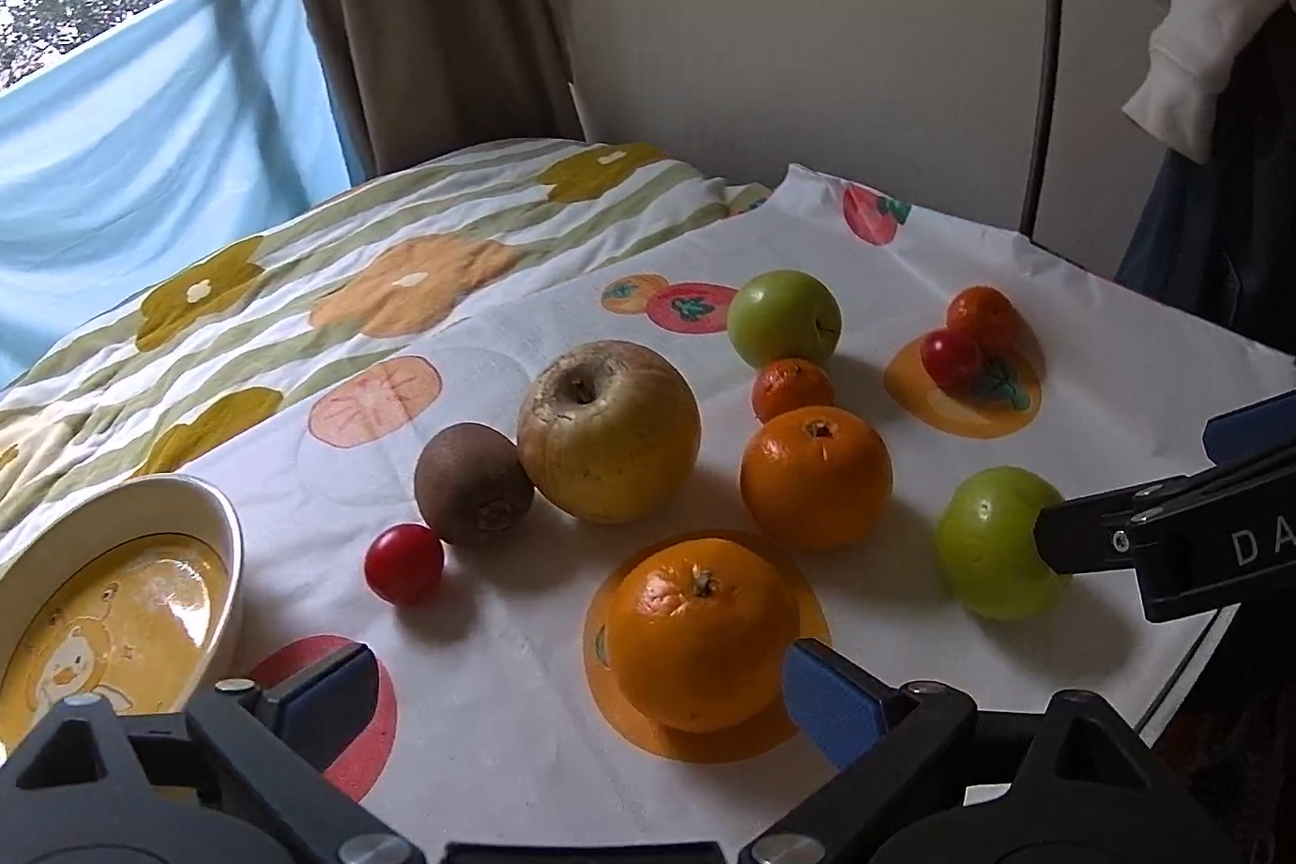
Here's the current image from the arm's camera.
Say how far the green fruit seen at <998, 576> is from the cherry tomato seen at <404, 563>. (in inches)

approximately 8.4 in

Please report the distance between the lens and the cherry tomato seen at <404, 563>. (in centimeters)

approximately 26.5 cm

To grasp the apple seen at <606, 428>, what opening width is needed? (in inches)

approximately 2.7 in

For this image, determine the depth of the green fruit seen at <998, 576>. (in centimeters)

approximately 19.6 cm

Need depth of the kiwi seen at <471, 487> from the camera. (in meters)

approximately 0.274 m

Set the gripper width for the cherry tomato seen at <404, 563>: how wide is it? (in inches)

approximately 1.3 in

